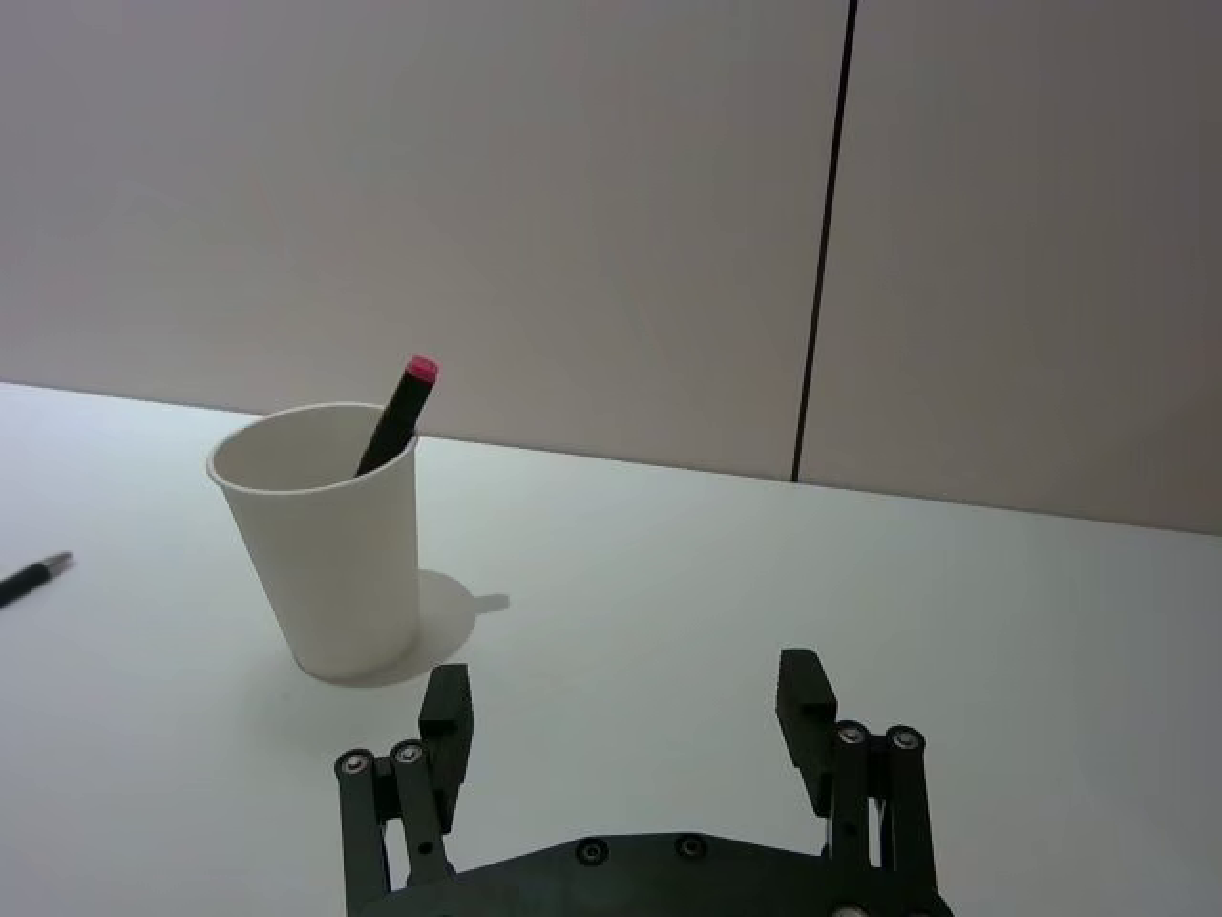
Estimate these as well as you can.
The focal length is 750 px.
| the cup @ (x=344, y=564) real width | 7.1 cm |
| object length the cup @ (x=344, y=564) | 12.8 cm |
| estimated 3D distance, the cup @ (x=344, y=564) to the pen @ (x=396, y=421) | 6.4 cm |
